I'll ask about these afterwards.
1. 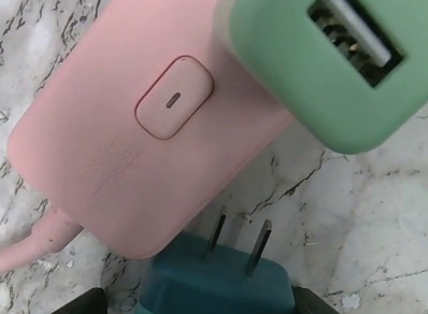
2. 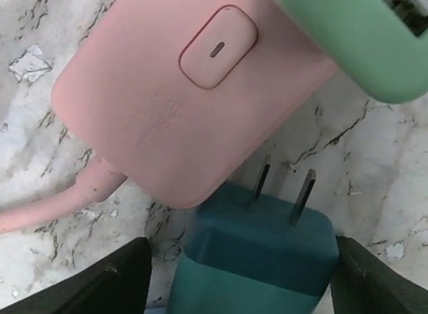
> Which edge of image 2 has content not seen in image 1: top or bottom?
bottom
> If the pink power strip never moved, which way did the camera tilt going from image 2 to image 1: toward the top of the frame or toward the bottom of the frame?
toward the top of the frame
